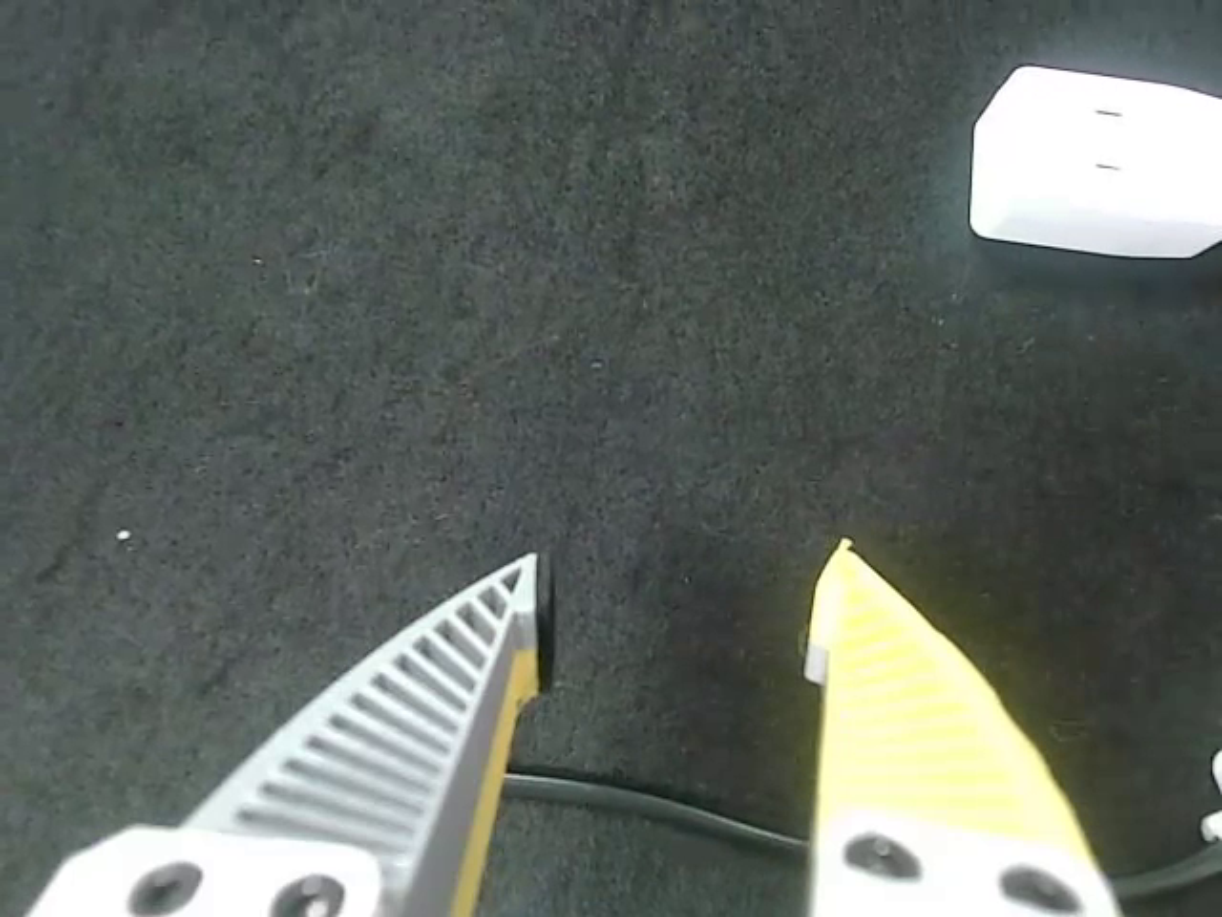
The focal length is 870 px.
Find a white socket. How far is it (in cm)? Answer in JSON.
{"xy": [1098, 161], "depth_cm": 16.7}
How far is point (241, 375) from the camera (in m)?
0.181
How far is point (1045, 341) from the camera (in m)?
0.180
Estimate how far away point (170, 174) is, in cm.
19.0
